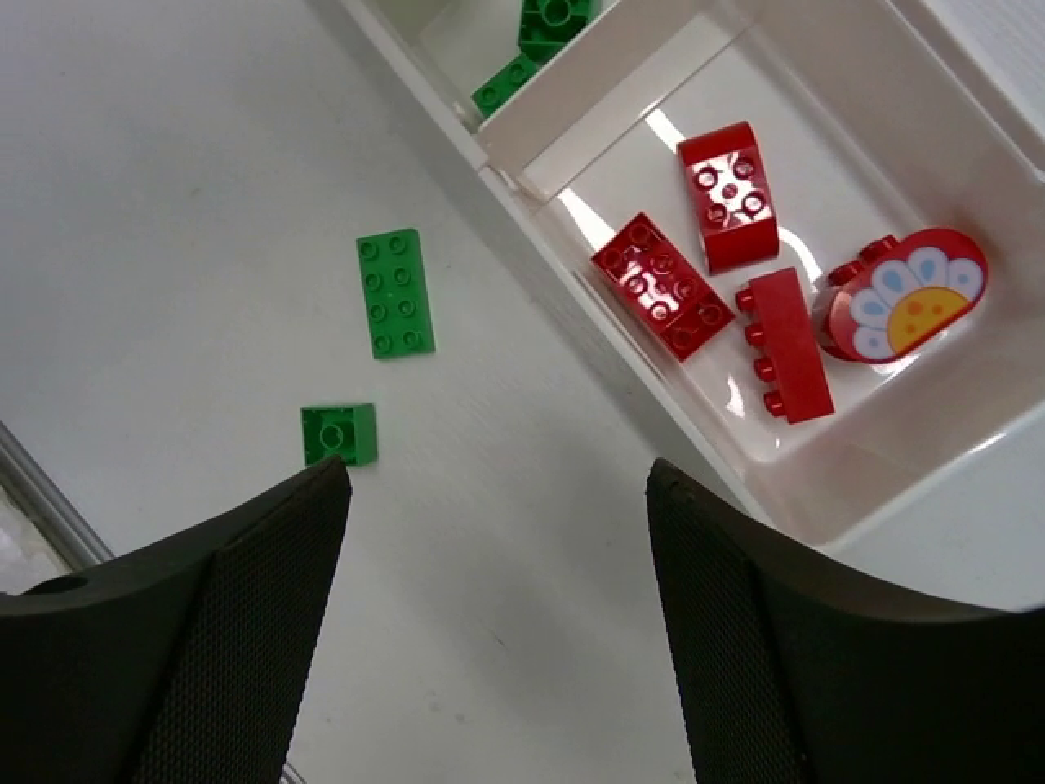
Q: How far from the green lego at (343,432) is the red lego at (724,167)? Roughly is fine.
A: 9 inches
